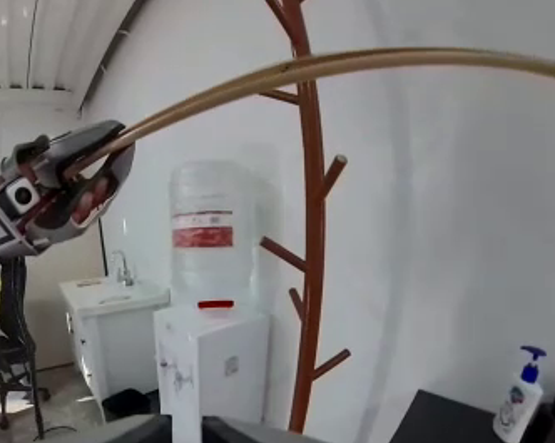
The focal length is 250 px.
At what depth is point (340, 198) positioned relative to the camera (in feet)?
2.214

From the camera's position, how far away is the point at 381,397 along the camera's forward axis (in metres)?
0.555

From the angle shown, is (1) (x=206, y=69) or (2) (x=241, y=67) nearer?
(2) (x=241, y=67)

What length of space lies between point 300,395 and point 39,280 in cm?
236.1

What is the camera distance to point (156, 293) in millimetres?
1196

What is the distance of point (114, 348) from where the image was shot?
0.962 metres

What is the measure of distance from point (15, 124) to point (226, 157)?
2.790 m

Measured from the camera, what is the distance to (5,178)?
0.164 m

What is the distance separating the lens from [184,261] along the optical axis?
0.691 m

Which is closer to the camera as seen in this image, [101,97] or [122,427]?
[122,427]

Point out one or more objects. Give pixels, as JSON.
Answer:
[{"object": "hanger", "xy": [350, 64]}]

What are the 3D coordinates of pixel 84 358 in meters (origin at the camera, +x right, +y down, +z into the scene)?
(-1.075, 0.760, 0.996)

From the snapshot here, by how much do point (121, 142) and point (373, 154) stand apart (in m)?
0.564

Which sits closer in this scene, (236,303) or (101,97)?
(236,303)

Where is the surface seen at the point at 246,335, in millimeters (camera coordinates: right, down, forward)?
(-77, 330, 691)

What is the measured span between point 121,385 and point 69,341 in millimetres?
1208

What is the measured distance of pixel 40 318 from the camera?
4.653ft

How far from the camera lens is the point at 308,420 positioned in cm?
66.3
